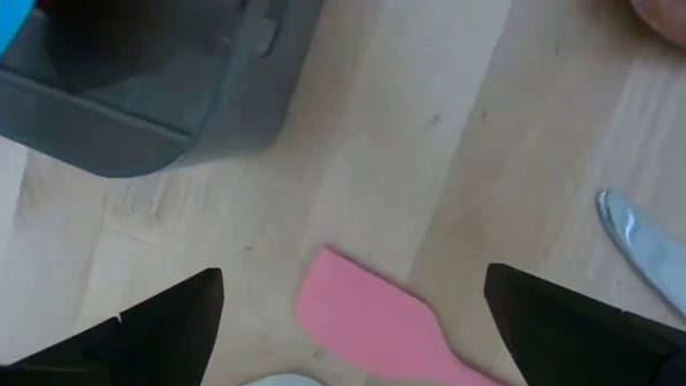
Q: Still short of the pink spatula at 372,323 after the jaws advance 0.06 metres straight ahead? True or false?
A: false
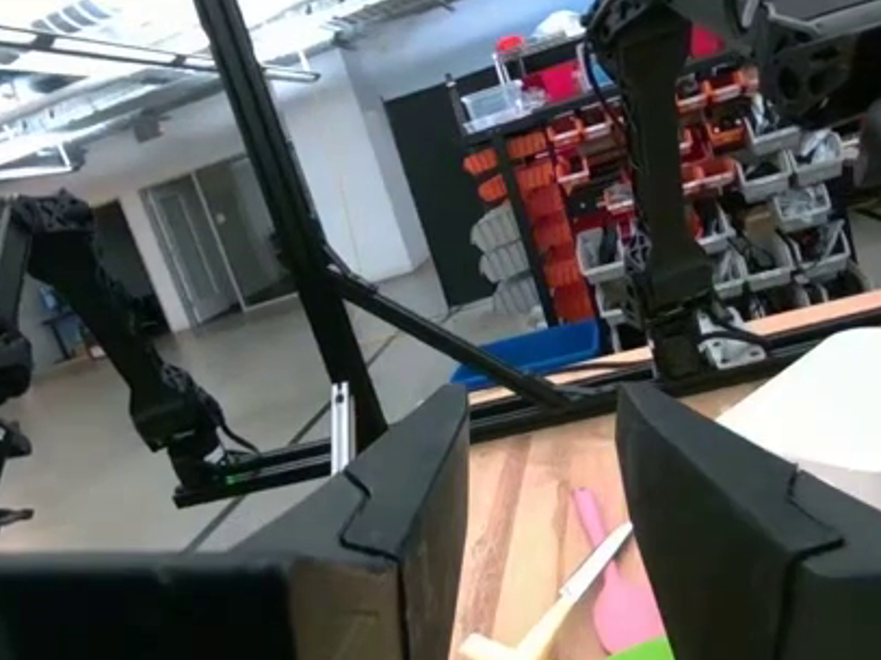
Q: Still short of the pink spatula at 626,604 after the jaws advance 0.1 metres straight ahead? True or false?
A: true
